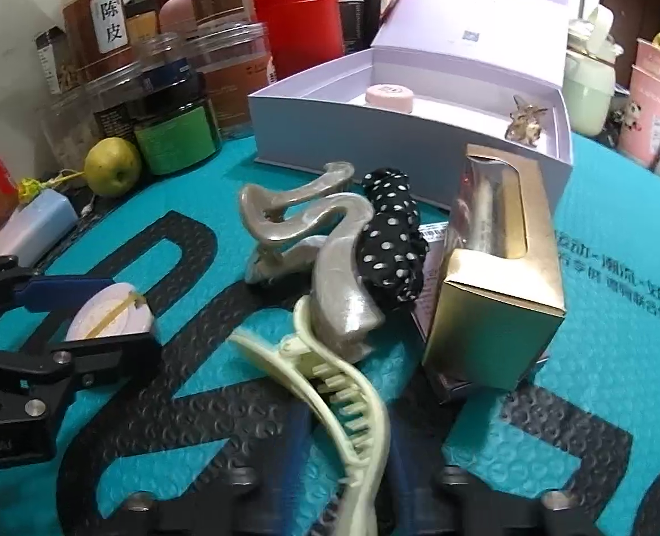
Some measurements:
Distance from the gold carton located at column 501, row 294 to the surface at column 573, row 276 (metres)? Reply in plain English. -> The distance separating the surface at column 573, row 276 and the gold carton located at column 501, row 294 is roughly 0.128 metres.
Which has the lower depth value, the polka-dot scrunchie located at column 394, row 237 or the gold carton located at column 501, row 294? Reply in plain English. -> For the polka-dot scrunchie located at column 394, row 237 versus the gold carton located at column 501, row 294, closer to the camera is the gold carton.
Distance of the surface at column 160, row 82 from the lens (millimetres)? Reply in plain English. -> Looking through the camera, the surface at column 160, row 82 is about 284 millimetres away.
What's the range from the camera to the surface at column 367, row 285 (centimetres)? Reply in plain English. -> Measured from the camera, the surface at column 367, row 285 is 12.6 centimetres away.
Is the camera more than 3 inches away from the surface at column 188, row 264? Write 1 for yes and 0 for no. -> 1
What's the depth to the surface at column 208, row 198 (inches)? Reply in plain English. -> The z-distance from the camera to the surface at column 208, row 198 is 9.4 inches.
